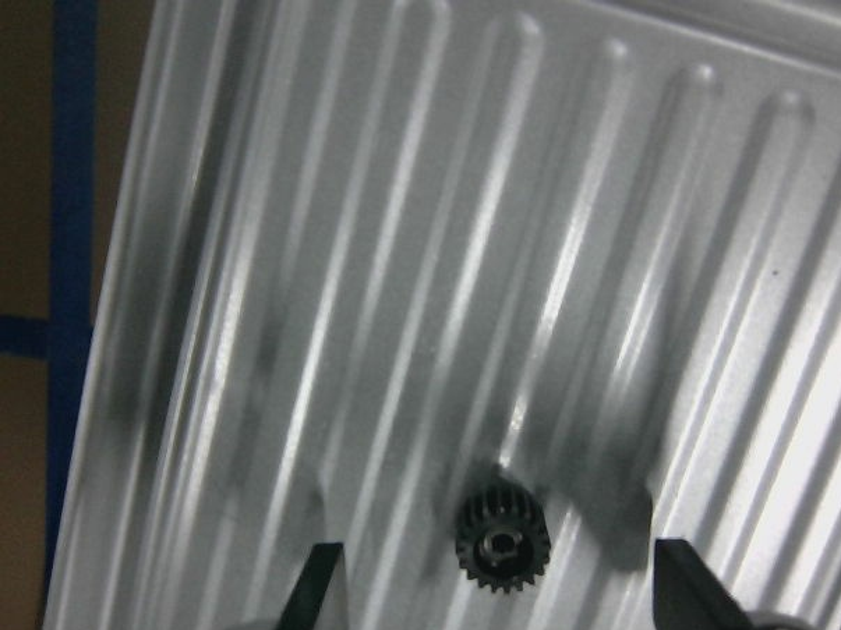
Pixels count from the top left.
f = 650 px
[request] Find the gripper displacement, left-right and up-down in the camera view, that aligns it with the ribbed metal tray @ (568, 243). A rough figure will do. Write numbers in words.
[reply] Right fifteen millimetres, up seventy-nine millimetres.
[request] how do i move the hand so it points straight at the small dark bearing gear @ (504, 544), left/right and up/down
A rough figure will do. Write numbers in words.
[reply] Right one millimetre, up eleven millimetres.
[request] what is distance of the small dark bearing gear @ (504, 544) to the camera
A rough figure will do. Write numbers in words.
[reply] One hundred forty-eight millimetres.
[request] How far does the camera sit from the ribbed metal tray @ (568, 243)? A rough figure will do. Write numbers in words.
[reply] One hundred forty-four millimetres.
